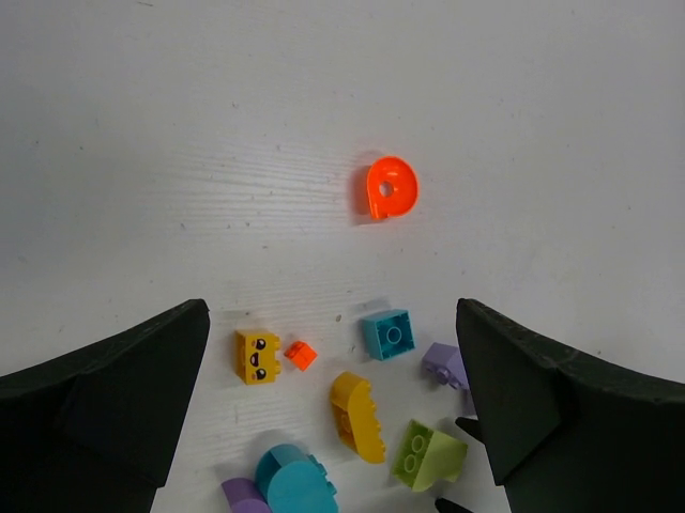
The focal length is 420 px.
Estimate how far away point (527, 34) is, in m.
0.43
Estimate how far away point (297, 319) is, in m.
0.31
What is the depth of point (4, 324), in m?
0.23
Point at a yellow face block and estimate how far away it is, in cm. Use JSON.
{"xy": [258, 356], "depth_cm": 26.5}
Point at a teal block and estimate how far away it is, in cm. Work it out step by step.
Location: (387, 332)
Edge pixels: (364, 339), (412, 330)
Size in pixels = sqrt((412 - 364)^2 + (339 - 330)^2) = 49 px
Actual size ≈ 3.8 cm
Distance = focal length * actual size / size in pixels = 420 * 3.8 / 49 = 32.6 cm
